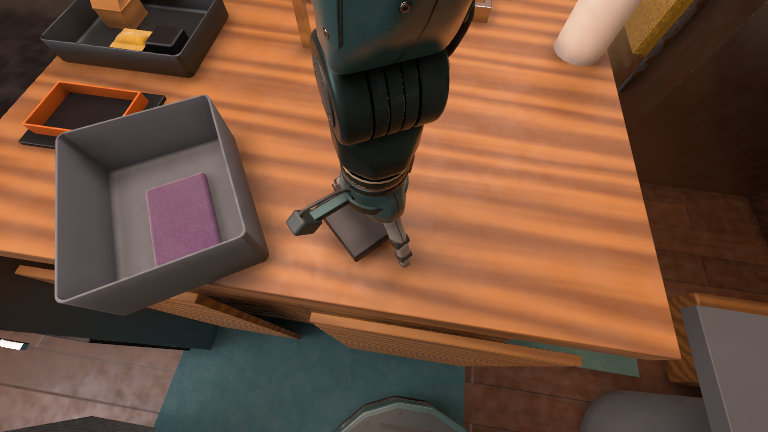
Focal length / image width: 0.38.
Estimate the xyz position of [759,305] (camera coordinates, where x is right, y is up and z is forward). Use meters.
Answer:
(1.325, -0.316, 1.101)

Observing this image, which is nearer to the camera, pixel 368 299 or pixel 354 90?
pixel 354 90

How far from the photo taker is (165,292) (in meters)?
0.356

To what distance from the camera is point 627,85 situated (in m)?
1.292

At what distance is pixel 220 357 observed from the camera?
1.159 metres

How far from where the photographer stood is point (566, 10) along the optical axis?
2.117ft

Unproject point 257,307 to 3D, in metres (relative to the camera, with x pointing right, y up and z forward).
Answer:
(-0.404, -0.292, 0.997)

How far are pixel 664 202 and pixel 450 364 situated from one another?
1.325 metres

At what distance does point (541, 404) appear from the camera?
1128 millimetres

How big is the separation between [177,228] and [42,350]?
1362mm

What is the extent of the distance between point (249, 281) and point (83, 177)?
9.66 inches

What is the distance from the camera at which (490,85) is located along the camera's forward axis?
546 millimetres

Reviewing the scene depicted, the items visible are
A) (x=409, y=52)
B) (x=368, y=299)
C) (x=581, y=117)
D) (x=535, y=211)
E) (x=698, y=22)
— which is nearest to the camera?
(x=409, y=52)

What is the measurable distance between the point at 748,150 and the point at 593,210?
147.3 centimetres

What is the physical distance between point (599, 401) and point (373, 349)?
853 mm

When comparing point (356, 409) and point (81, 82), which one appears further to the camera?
point (356, 409)

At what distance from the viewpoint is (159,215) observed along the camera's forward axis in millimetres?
407

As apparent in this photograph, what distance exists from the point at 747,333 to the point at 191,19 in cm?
124.8

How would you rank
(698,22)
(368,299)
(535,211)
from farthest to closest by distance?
(698,22) > (535,211) > (368,299)

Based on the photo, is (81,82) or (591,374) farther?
(591,374)

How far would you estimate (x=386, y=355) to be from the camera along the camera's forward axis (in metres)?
1.175

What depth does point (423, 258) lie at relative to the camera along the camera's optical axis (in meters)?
0.406

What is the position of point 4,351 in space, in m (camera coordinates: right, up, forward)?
(-1.415, -0.505, 1.163)
